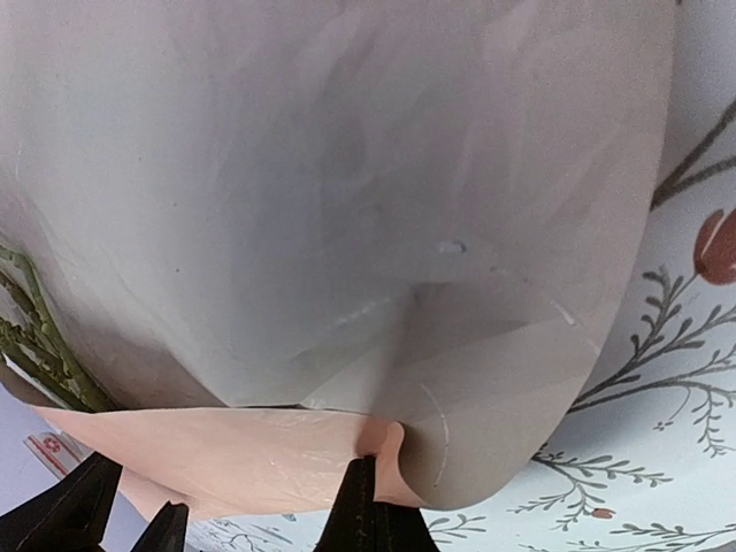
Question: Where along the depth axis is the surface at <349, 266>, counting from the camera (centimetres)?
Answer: 6.2

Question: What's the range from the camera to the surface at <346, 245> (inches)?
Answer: 2.4

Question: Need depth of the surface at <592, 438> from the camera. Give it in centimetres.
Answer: 6.4

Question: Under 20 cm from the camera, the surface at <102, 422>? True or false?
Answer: True

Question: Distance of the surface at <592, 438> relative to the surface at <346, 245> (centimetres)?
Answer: 6.0

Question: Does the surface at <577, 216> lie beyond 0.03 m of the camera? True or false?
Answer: True

